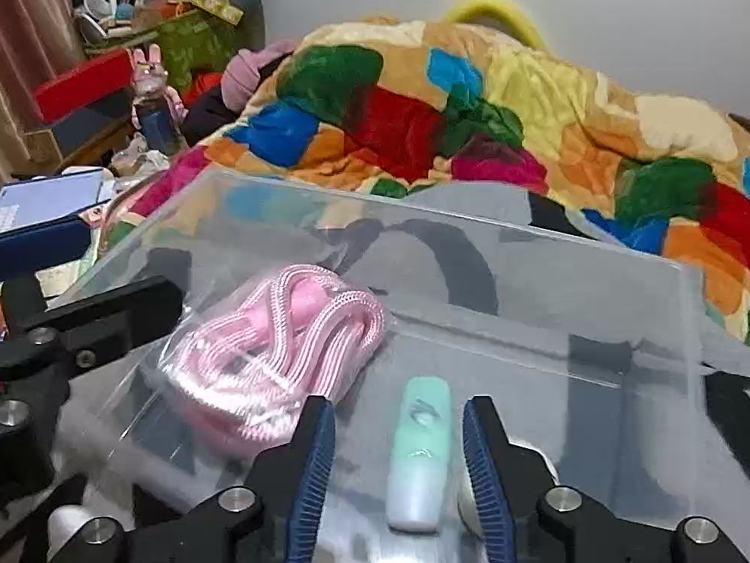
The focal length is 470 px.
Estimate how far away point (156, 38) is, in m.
1.243
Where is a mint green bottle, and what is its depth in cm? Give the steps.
Pixel: (421, 461)
Opposite edges: (390, 452), (451, 457)
Apparent size = √((451 - 390)² + (457 - 452)²) = 61 px
True size ≈ 2.6 cm
Depth = focal length · true size / apparent size = 470 · 2.6 / 61 = 20.0 cm
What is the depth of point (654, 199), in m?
0.546
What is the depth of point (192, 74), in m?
1.214
